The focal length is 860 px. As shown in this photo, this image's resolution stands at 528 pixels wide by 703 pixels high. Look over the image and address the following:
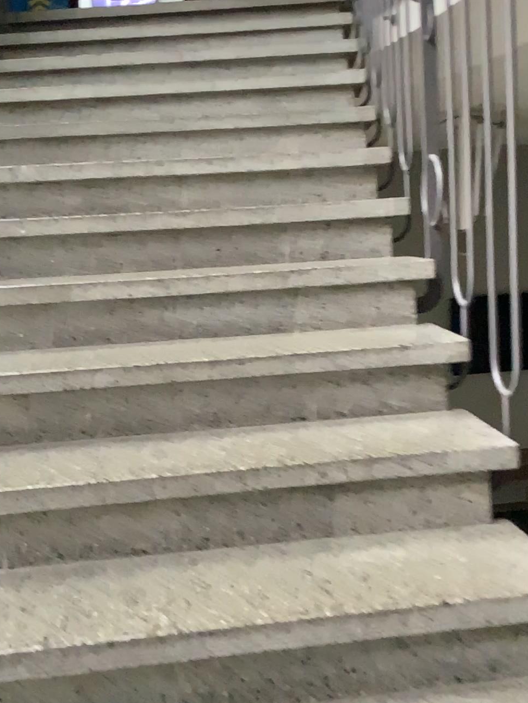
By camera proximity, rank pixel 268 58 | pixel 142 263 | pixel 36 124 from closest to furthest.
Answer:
pixel 142 263, pixel 36 124, pixel 268 58

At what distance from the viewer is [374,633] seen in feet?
4.31

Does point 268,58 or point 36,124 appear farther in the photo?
point 268,58

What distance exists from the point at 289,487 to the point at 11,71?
8.60ft

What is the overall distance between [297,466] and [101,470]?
0.36 metres

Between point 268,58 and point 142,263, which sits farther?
point 268,58

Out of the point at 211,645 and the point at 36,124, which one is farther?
the point at 36,124

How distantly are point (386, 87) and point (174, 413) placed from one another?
59.1 inches

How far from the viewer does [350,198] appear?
8.22ft

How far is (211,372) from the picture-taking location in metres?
1.87

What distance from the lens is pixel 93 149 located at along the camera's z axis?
2.92 meters

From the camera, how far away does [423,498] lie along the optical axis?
1622mm

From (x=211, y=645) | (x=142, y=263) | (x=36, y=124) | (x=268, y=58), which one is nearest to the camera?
(x=211, y=645)

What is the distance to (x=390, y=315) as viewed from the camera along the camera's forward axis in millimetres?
2142

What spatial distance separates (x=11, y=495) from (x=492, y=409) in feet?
3.27

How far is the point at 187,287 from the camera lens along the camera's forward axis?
2.18 meters

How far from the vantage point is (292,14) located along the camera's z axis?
394 cm

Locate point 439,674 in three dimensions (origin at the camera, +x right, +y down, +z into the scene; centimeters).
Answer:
(28, 52, 136)

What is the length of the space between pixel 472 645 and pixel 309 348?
0.81 metres

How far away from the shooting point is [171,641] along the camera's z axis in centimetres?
129

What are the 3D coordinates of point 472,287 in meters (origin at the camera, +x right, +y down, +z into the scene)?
(0.45, -0.14, 1.87)

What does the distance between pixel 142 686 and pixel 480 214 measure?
3.80ft

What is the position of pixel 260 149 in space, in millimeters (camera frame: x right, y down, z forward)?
(-10, -645, 2771)
